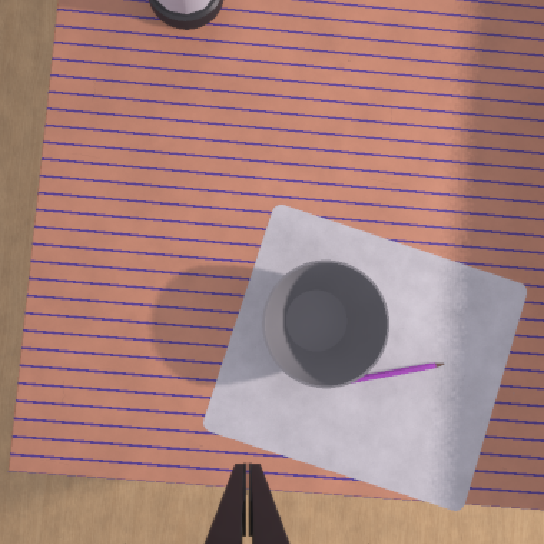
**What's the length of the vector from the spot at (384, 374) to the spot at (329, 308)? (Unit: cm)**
~10 centimetres

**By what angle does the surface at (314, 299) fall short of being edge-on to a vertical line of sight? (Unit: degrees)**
~90°

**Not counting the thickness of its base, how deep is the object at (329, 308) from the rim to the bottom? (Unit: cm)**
~6 centimetres

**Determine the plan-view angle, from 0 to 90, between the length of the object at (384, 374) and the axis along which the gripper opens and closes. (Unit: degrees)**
~10°

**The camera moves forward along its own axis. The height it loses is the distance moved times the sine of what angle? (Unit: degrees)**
~85°

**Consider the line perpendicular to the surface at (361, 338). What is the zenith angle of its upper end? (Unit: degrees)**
~59°

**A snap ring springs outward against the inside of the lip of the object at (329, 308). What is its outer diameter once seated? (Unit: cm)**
~12 centimetres

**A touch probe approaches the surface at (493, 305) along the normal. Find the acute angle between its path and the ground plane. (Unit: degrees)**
~90°

